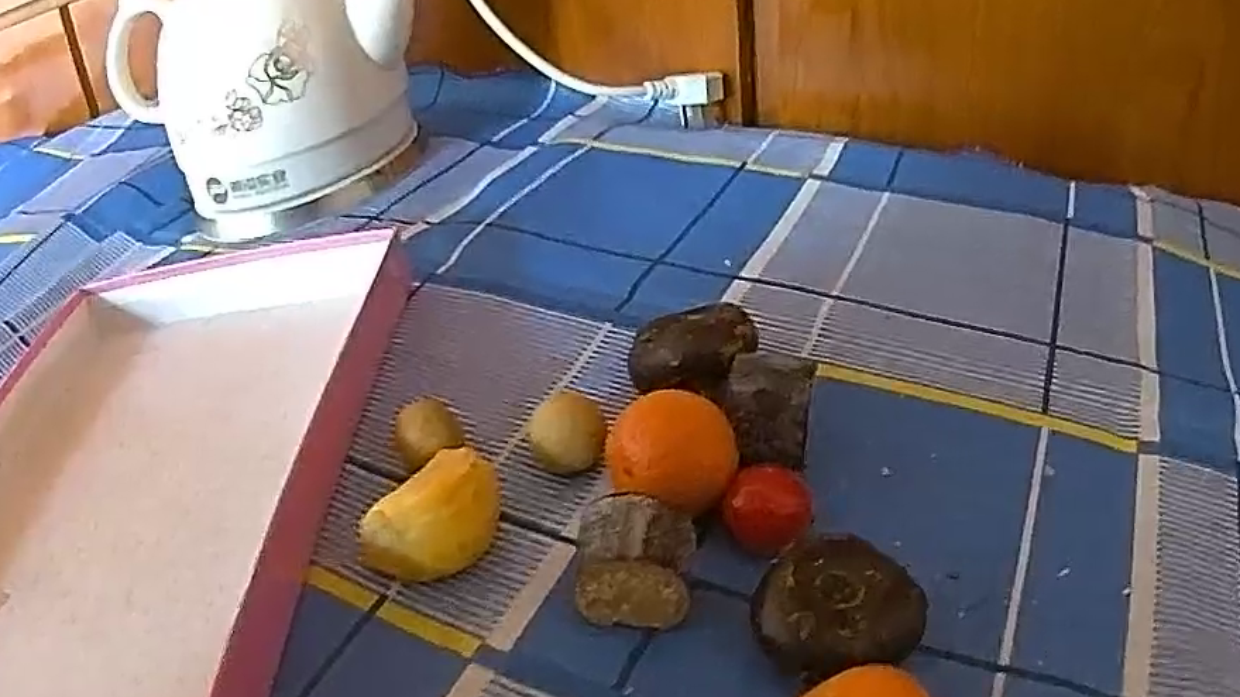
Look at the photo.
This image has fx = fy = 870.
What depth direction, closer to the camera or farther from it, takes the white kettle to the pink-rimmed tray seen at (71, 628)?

closer

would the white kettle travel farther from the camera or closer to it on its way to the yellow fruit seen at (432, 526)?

closer

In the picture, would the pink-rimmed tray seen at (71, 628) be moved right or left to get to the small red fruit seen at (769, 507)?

right

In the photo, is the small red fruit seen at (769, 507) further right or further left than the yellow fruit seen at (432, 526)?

right

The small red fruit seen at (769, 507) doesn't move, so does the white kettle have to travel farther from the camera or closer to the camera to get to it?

closer

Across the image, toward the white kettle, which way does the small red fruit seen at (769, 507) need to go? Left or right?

left

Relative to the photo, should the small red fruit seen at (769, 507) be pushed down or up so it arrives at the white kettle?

up

